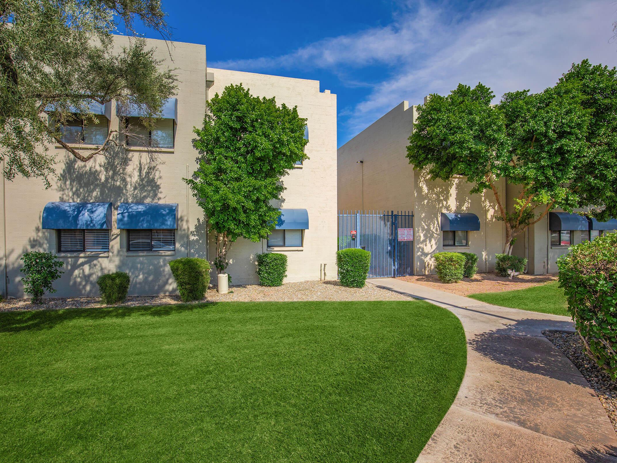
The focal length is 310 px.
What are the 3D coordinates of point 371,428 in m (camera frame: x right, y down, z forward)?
(0.69, 2.15, 3.39)

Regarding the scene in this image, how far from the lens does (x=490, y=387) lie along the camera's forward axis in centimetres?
431

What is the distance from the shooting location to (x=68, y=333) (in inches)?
263

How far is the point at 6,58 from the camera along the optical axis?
6160 millimetres

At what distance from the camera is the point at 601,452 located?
3028mm

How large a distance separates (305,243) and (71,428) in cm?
1020

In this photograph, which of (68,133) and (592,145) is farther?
(592,145)

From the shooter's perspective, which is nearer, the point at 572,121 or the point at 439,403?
the point at 439,403

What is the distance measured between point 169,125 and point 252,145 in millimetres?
3824

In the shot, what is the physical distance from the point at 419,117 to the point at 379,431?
13.7 m

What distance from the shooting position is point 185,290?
31.5 feet

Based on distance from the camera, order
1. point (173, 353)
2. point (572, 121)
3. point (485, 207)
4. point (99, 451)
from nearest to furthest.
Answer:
1. point (99, 451)
2. point (173, 353)
3. point (572, 121)
4. point (485, 207)

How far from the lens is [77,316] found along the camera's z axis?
800 centimetres

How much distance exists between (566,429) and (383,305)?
5845mm

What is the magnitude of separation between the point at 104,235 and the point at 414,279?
12.7 metres

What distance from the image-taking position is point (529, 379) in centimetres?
454

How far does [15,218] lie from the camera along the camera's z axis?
32.9ft

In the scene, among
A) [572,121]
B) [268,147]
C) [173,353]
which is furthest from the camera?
[572,121]

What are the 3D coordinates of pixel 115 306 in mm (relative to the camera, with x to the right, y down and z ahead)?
(-5808, 2241, 9192)

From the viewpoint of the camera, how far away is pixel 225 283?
35.8ft

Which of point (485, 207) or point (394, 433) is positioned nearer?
point (394, 433)

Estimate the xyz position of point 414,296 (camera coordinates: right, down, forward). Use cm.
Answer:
(362, 222, 1061)

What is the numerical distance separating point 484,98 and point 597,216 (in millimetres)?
7428
